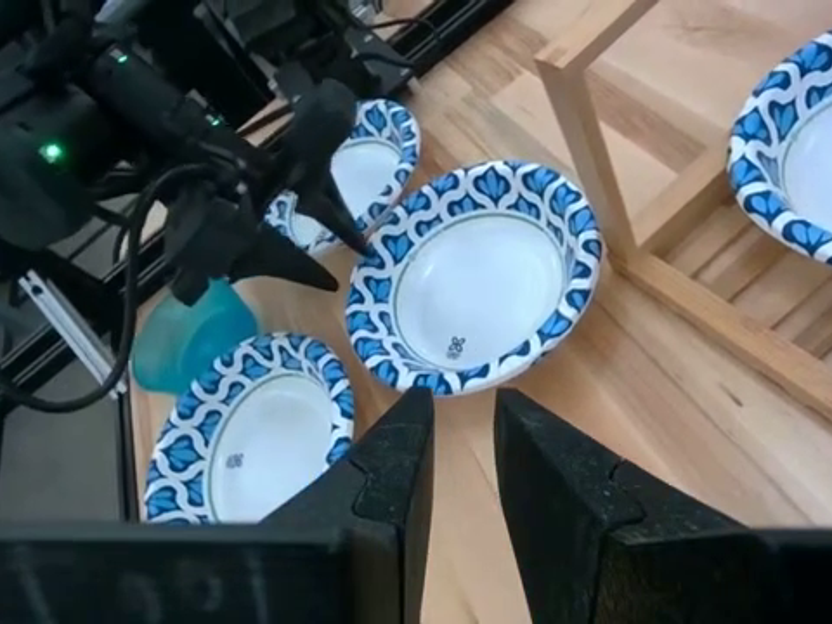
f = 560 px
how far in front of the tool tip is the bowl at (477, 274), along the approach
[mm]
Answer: Roughly 310 millimetres
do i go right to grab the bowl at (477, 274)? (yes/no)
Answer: Yes
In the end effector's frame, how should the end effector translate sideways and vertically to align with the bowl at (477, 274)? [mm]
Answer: 37 millimetres to the right, 62 millimetres down
